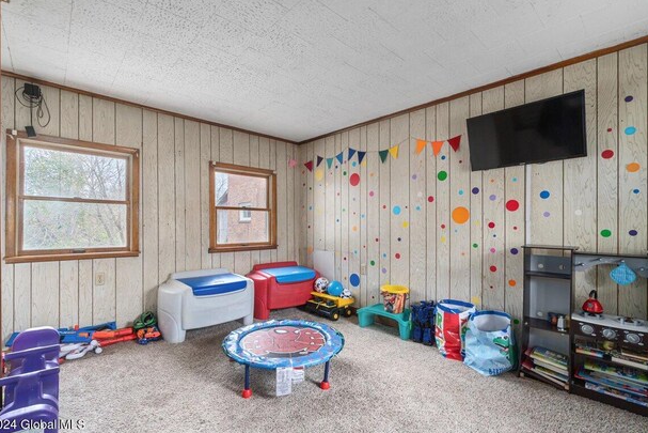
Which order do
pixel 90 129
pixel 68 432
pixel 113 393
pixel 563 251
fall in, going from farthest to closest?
pixel 90 129 > pixel 563 251 > pixel 113 393 > pixel 68 432

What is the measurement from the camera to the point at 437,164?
332 centimetres

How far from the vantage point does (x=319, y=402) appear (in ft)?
6.79

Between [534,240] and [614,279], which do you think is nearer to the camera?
[614,279]

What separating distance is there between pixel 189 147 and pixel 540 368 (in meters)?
4.09

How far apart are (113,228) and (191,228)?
796mm

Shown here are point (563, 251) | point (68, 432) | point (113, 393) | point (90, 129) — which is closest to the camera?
point (68, 432)

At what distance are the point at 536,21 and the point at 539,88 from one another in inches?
31.9

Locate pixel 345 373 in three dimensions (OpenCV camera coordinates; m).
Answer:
(0.17, 1.25, 2.47)

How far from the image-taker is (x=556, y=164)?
8.50ft

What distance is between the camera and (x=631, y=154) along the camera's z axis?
7.49ft

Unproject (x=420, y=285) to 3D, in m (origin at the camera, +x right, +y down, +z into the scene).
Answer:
(1.06, 0.77, 3.45)

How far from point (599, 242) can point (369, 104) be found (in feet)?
7.71

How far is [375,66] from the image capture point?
2.58 m

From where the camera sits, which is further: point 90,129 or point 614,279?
point 90,129

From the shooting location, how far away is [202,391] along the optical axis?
2186 millimetres

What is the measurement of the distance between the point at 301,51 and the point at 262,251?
111 inches

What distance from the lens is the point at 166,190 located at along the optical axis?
354cm

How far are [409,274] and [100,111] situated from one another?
3714 mm

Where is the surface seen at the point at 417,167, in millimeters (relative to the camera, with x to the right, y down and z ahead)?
(1043, -548, 3471)

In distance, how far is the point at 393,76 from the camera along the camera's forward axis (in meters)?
2.75

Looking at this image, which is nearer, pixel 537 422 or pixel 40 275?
pixel 537 422

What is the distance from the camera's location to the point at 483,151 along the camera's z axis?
2889 millimetres
